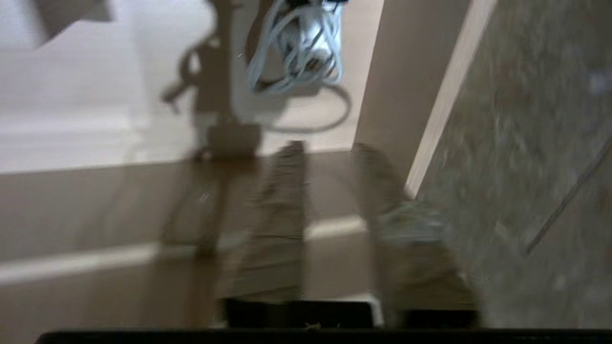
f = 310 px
how far away is point (x=103, y=222) from the camera in this shot Answer: 25.5 centimeters
how far away is point (x=80, y=294) from the camera in this shot Answer: 21.2 centimeters
how far away is point (x=134, y=238) from the camera in this shot Answer: 24.8 centimeters
how far away is point (x=145, y=25) from the camera in this shot Answer: 26.8 centimeters
how far away is point (x=587, y=156) from the camera in this shot Answer: 21.7 centimeters
how far away is point (x=501, y=41) from the camera in this shot Answer: 26.8 centimeters
What's the as-the-crow-flies distance from point (x=55, y=321) to point (x=80, y=294)? Answer: 1.9 centimeters
